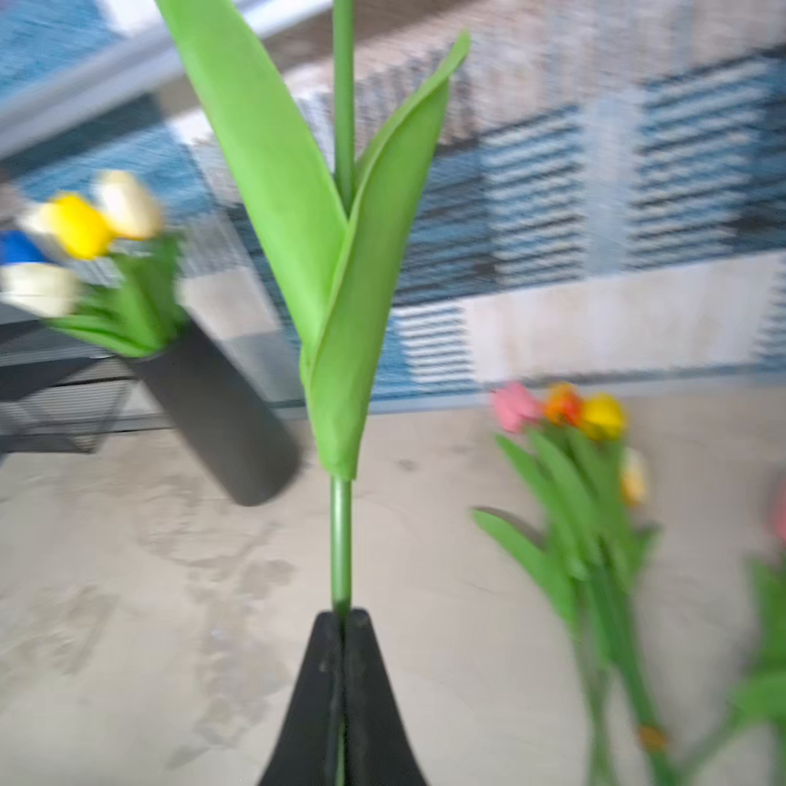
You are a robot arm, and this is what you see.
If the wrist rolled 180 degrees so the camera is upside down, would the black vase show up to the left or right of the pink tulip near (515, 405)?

Right

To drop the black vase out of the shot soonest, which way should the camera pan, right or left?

Right

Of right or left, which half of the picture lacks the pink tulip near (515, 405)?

Left

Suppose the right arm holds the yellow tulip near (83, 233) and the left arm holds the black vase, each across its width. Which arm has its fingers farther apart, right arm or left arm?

Left arm

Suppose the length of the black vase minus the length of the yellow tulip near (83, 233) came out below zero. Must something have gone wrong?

Yes

